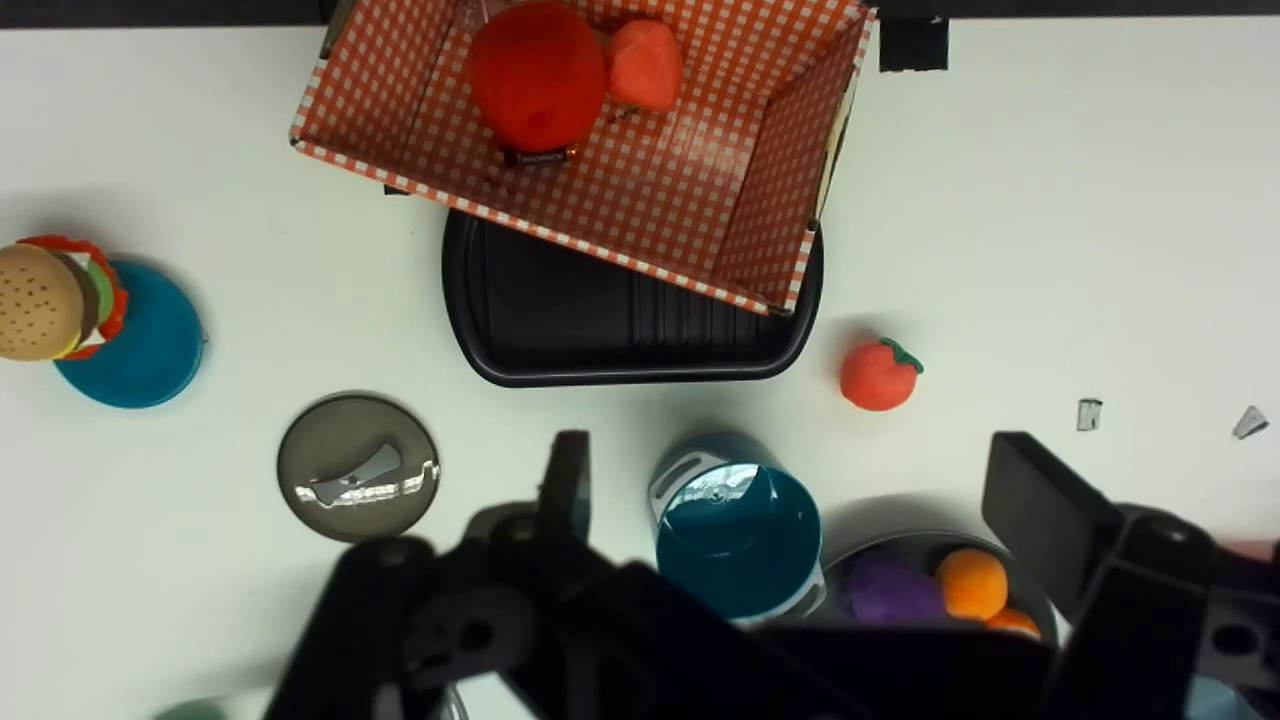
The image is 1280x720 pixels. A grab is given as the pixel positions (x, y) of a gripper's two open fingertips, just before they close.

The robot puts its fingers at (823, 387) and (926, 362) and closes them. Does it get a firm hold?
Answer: Yes

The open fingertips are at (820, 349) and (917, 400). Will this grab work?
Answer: Yes

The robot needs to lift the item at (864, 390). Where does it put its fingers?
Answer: [[845, 413], [899, 329]]

